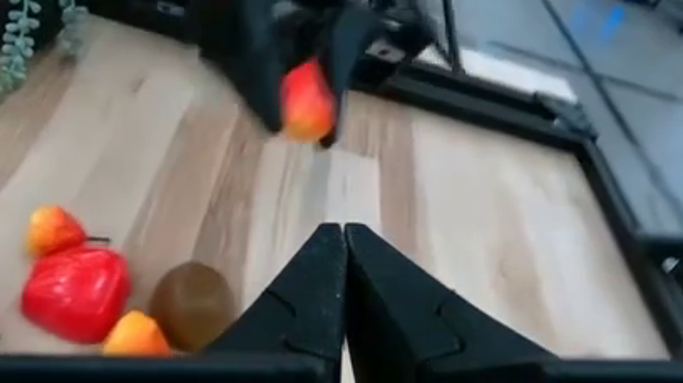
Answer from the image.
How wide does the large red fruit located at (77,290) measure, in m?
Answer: 0.054 m
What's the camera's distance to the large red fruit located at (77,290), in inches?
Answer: 11.5 in
